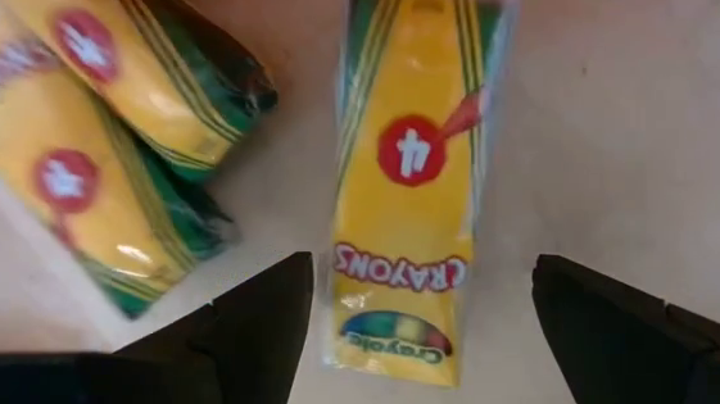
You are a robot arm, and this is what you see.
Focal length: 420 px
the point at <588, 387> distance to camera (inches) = 3.1
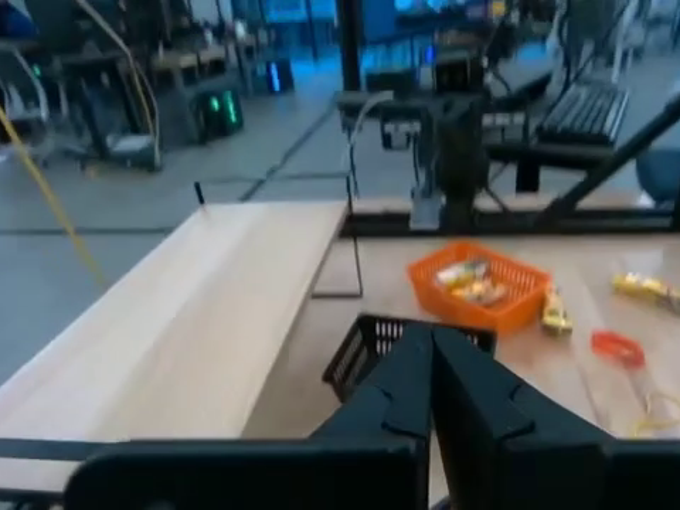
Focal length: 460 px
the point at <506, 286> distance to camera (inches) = 23.3
